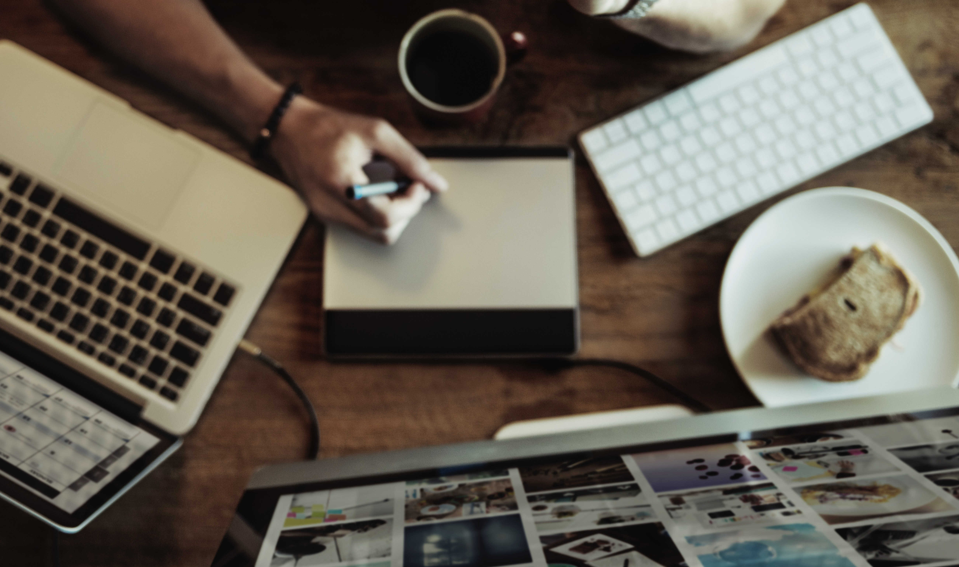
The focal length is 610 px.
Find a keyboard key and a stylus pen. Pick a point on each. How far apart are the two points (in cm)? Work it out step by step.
Keyboard key: pixel (102, 228), depth ≈ 51.9 cm
Stylus pen: pixel (376, 188), depth ≈ 48.5 cm
Gap in the image plane ≈ 24.1 cm
Depth gap = 51.9 - 48.5 = 3.4 cm
Straight-line distance = sqrt(gap in the image plane^2 + depth gap^2) = sqrt(24.1^2 + 3.4^2) = 24.3 cm
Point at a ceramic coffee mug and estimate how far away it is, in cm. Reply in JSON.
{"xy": [455, 65], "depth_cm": 49.7}
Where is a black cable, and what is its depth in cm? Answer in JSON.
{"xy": [632, 369], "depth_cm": 53.0}
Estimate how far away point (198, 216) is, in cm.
52.5
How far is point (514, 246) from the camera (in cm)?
52.3
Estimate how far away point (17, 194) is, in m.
0.520
